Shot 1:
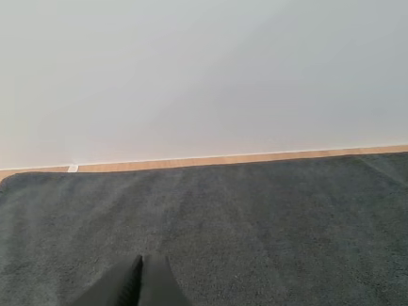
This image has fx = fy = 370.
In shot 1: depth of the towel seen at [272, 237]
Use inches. 13.2
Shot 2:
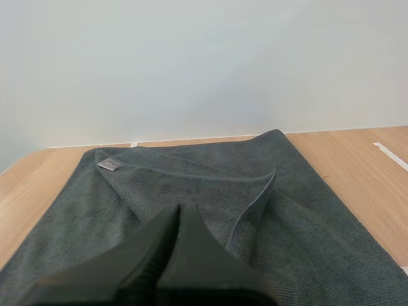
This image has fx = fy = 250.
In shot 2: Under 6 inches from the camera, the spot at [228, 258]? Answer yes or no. yes
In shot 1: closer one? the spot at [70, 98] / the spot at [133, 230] spot at [133, 230]
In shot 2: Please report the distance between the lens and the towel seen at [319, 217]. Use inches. 11.5
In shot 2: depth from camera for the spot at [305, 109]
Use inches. 18.5
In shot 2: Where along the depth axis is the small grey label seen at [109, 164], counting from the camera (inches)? 16.2
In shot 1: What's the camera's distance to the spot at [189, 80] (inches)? 17.7
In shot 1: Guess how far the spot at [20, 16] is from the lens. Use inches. 15.7
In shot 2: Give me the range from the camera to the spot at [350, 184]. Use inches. 13.6
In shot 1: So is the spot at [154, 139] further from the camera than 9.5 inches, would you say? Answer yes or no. yes
